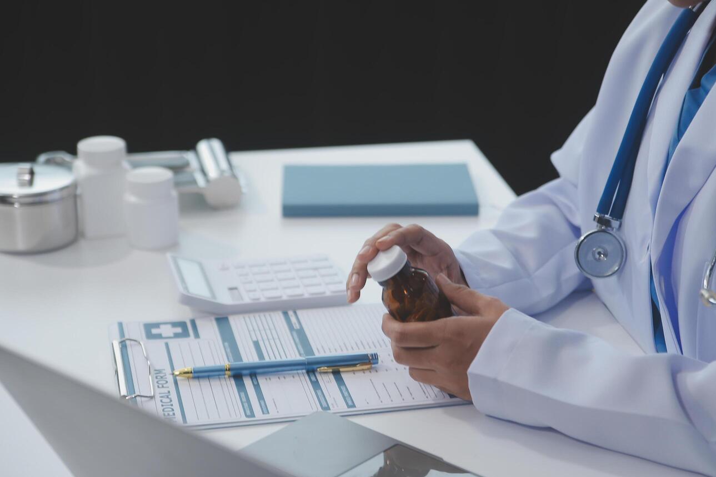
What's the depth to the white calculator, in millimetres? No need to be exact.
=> 1070 mm.
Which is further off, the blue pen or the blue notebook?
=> The blue notebook.
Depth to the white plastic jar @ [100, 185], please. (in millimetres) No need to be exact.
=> 1160 mm.
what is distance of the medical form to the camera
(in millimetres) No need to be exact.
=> 927 mm.
